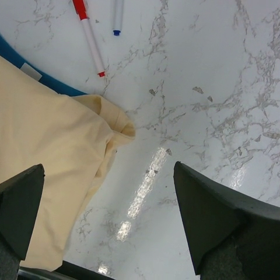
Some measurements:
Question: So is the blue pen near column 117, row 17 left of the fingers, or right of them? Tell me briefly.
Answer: Right, that's it.

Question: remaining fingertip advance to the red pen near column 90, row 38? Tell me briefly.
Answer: Roughly 20cm.

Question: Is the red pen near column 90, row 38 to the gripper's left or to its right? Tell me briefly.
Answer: From what I can see, left.

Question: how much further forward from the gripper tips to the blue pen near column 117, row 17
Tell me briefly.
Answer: 21cm ahead.

